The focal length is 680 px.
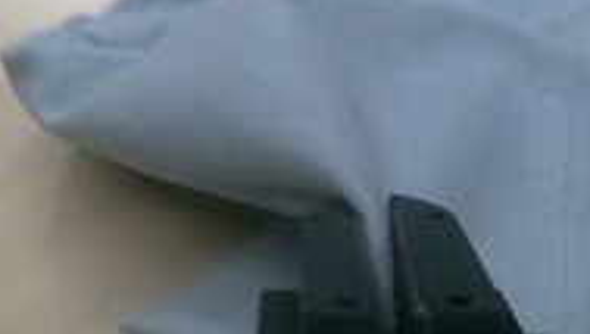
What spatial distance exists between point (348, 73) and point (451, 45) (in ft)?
0.09

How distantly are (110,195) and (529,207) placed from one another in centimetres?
10.3

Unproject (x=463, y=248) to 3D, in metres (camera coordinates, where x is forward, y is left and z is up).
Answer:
(0.091, -0.023, -0.011)

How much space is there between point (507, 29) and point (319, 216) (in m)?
0.08

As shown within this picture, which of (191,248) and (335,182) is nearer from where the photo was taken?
(335,182)

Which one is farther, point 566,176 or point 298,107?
point 566,176

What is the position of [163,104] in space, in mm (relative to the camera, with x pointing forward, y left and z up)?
(129, 25, 12)

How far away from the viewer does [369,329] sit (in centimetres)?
7.7

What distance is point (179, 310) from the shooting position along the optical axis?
0.498ft

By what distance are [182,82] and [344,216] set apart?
1.68 inches

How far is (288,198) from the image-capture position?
12.7 centimetres

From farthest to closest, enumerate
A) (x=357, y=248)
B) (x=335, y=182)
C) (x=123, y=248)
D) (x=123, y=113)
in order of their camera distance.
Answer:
(x=123, y=248) > (x=123, y=113) > (x=335, y=182) > (x=357, y=248)

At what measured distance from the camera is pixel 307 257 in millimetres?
90

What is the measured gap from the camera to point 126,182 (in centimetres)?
17.8

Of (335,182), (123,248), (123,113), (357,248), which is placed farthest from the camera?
(123,248)

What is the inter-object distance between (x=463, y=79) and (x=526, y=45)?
0.02 meters

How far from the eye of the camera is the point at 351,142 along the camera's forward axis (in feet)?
0.38

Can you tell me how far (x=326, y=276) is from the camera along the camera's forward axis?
86 millimetres

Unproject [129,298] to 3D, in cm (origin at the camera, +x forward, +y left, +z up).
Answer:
(15.8, 3.9, -3.1)

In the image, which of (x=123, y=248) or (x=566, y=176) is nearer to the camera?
(x=566, y=176)

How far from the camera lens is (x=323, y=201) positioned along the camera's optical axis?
0.12m

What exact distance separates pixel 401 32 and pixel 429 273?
0.253 feet

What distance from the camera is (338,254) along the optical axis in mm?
91
